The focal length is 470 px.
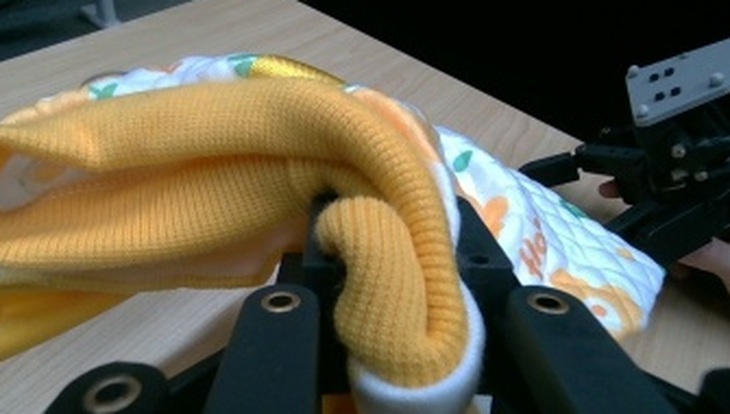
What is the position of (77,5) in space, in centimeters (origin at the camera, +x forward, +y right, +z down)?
(163.3, -103.7, -72.8)

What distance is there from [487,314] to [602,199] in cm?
34.8

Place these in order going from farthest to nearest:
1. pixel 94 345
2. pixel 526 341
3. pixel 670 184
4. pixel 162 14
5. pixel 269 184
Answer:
pixel 162 14 → pixel 670 184 → pixel 94 345 → pixel 269 184 → pixel 526 341

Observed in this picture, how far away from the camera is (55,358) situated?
0.729 ft

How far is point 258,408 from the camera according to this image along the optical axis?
5.2 centimetres

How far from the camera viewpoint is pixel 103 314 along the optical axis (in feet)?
0.791

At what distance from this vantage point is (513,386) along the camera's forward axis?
0.075 meters

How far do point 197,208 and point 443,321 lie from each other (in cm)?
5.4

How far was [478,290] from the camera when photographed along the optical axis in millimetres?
82

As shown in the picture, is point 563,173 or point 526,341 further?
point 563,173

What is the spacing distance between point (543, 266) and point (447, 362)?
3.00 inches

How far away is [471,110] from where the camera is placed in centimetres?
44.5

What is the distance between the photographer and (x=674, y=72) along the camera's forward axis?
0.269 m

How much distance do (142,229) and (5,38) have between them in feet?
5.980

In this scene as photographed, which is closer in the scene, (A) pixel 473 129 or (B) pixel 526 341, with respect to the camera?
(B) pixel 526 341

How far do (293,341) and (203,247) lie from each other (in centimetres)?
4.1

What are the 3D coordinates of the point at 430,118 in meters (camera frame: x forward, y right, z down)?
(0.422, 0.058, -0.078)

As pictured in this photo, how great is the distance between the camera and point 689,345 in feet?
1.011

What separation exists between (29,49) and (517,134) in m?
1.606

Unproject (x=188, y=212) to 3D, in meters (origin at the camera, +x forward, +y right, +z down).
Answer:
(0.094, -0.036, 0.001)

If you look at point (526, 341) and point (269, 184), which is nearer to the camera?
point (526, 341)

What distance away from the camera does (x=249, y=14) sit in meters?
0.494

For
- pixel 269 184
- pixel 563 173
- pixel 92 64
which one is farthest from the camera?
pixel 92 64
